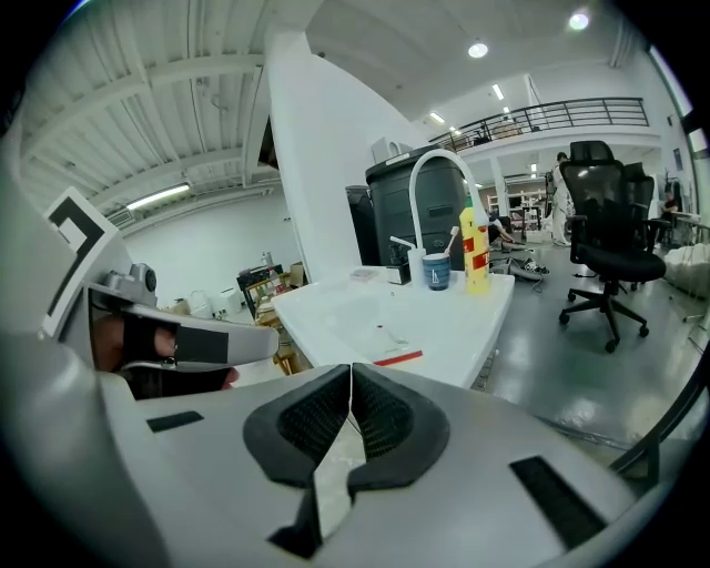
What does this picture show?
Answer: A wide-angle view over a gripper shows a white sink with a tall curved faucet, a blue cup and a yellow bottle, inside a large workshop-like room with black office chairs.
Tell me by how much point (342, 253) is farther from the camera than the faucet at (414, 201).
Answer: ~0.42 m.
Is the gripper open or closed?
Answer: The gripper is closed, with its dark fingertips touching.
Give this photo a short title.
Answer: Gripper facing a white sink
